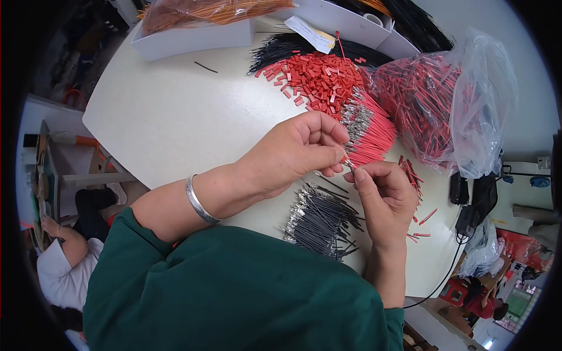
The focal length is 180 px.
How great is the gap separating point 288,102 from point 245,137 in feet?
0.284

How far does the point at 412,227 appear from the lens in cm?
30.3

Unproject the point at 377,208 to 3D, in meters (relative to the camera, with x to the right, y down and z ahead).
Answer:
(0.096, 0.038, 0.181)

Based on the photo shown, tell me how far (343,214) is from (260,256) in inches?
5.65

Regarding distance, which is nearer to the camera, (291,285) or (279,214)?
(291,285)

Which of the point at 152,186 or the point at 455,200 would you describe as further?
the point at 455,200

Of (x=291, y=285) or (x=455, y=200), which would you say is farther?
(x=455, y=200)

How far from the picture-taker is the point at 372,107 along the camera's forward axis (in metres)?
0.255

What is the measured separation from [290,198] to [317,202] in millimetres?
42

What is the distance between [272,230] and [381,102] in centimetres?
27.5

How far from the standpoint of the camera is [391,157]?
0.285 m

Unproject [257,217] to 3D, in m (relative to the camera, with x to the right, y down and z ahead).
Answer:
(-0.051, 0.065, 0.264)

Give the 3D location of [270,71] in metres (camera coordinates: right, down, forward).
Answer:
(-0.033, -0.165, 0.253)

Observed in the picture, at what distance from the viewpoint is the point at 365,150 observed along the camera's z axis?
270 mm

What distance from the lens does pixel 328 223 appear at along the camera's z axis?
0.252 meters

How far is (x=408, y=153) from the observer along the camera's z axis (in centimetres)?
29.4

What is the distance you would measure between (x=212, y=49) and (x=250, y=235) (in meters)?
0.310

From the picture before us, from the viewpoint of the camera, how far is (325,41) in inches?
9.87

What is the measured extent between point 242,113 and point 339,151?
0.502 feet

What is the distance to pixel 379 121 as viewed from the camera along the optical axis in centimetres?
25.2

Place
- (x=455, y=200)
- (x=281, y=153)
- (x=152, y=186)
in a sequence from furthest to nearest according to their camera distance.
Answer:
1. (x=455, y=200)
2. (x=152, y=186)
3. (x=281, y=153)

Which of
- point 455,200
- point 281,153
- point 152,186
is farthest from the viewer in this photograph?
point 455,200

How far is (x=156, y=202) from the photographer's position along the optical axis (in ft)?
0.597
